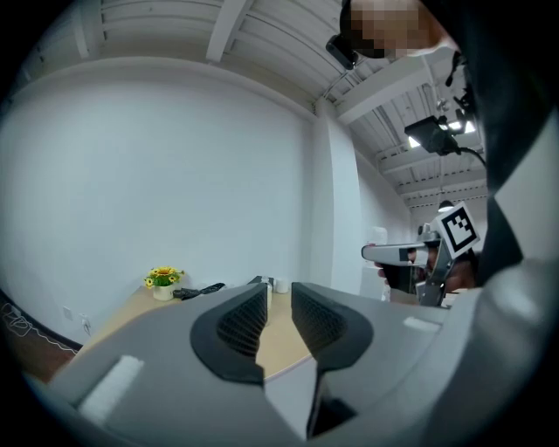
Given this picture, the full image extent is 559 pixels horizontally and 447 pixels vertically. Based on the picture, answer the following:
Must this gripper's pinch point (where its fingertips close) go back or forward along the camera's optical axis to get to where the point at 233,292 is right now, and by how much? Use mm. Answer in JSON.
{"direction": "back", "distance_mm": 21}

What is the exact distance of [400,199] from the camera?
349.4 cm

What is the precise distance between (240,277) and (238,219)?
1.350ft

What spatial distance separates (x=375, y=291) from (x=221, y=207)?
1900mm

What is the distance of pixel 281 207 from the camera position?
111.6cm

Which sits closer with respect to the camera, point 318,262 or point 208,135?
point 208,135

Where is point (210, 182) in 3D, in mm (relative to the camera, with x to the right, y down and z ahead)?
(-465, -270, 814)

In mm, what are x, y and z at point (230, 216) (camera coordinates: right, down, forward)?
(-342, -46, 876)

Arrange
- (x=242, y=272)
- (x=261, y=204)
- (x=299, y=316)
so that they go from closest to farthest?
1. (x=299, y=316)
2. (x=242, y=272)
3. (x=261, y=204)

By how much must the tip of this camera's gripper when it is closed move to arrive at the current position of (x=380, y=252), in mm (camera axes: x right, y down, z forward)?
(148, -7, 63)

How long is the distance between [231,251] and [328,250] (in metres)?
0.811

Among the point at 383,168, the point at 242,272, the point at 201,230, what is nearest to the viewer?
the point at 201,230

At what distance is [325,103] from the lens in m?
1.383

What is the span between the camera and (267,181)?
1.058 meters

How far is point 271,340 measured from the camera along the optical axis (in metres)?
0.387

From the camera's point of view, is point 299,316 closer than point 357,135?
Yes

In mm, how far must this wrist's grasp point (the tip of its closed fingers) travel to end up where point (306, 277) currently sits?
1220

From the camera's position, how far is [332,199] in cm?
116.6

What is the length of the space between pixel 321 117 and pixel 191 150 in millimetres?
1564

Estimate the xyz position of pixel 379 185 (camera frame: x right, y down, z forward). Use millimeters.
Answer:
(2255, -844, 2509)

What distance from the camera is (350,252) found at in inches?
47.35

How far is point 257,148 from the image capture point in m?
1.024

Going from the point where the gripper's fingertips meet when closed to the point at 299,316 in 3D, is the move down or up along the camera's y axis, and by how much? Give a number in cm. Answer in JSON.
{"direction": "down", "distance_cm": 2.5}

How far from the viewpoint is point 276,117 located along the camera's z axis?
3.829 feet

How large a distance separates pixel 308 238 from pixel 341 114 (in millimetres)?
1769

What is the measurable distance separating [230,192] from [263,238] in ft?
1.382

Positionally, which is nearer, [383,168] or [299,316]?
[299,316]
